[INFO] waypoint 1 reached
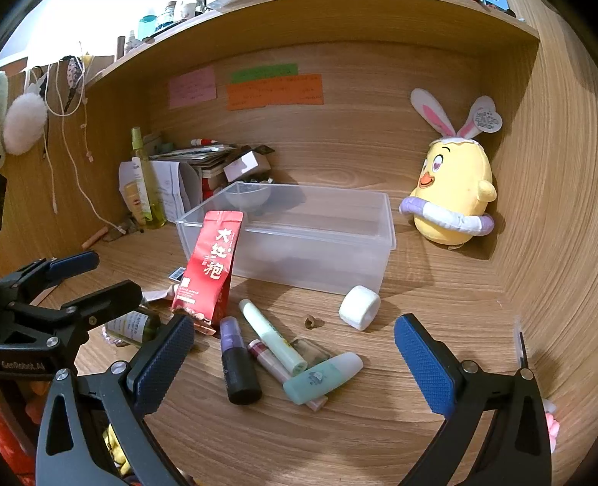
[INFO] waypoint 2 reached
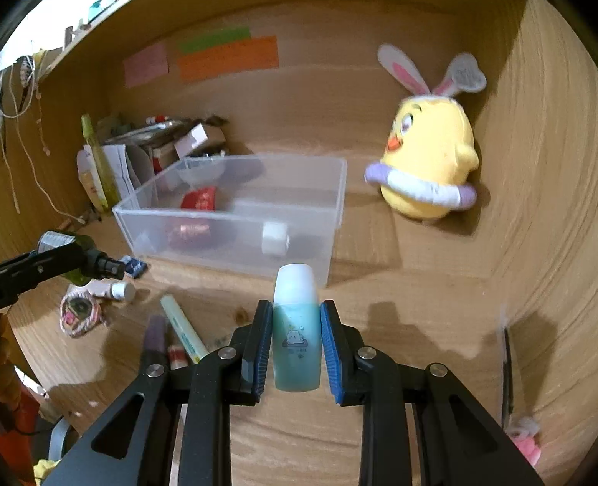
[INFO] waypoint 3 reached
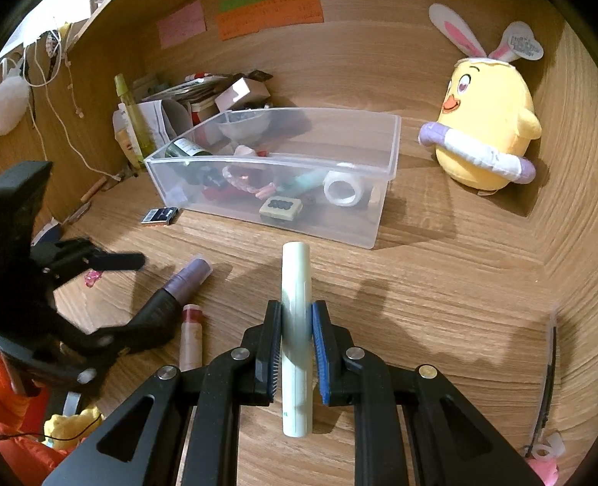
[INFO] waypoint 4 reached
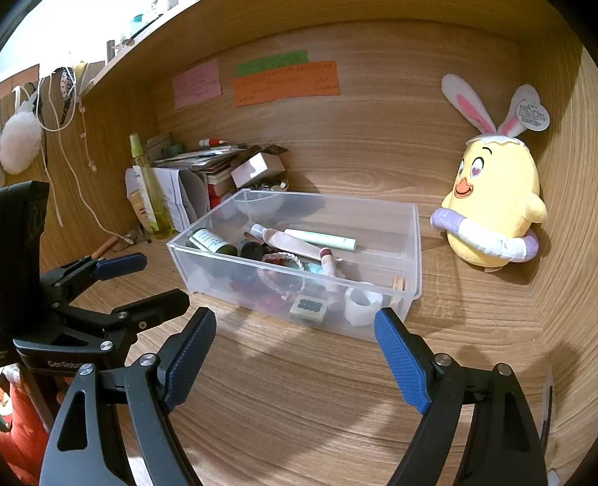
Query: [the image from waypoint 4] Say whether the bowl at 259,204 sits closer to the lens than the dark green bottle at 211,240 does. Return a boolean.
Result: false
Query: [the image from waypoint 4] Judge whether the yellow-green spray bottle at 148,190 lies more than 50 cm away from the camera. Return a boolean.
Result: false
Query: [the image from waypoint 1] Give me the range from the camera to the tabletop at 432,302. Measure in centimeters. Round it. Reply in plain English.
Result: It's roughly 24 cm from the lens.
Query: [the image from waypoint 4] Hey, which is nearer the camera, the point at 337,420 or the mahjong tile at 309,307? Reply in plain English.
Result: The point at 337,420 is nearer.
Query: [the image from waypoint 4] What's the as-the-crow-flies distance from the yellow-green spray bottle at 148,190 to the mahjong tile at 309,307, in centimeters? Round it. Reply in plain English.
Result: My estimate is 37 cm.
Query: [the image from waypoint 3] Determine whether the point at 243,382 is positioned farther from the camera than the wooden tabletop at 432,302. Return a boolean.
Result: false
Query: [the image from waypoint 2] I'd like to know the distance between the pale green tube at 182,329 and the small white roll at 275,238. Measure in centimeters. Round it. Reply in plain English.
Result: Straight line: 11 cm.
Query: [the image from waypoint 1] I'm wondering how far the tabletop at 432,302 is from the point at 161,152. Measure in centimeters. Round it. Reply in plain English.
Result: The distance is about 64 cm.
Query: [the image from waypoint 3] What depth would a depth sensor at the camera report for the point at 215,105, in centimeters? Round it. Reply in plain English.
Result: I'd say 37 cm.
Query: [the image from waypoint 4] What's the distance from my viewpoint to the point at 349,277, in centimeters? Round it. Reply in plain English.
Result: 28 cm from the camera.
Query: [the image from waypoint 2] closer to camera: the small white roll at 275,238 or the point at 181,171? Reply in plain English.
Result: The nearer one is the small white roll at 275,238.
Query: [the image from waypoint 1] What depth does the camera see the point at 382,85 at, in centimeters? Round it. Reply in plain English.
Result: It's about 35 cm away.
